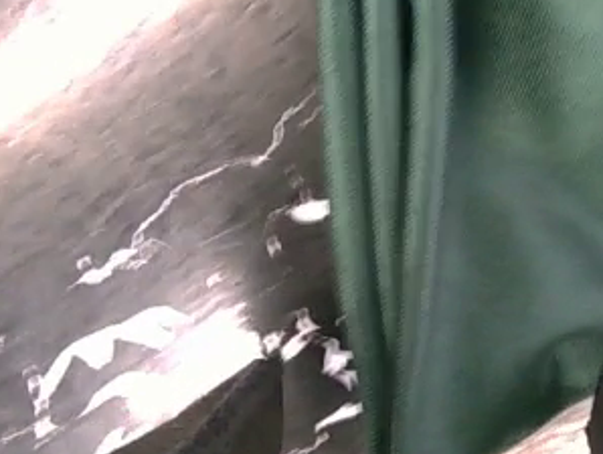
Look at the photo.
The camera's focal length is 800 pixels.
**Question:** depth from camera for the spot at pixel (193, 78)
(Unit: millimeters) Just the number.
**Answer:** 159

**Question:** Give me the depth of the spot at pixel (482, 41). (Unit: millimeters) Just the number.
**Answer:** 146

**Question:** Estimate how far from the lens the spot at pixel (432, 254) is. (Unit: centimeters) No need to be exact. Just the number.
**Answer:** 14

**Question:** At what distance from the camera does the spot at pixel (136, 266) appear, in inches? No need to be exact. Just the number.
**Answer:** 7

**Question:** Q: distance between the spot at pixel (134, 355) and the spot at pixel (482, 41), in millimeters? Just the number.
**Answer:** 94

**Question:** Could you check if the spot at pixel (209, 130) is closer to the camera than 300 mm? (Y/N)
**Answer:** Y

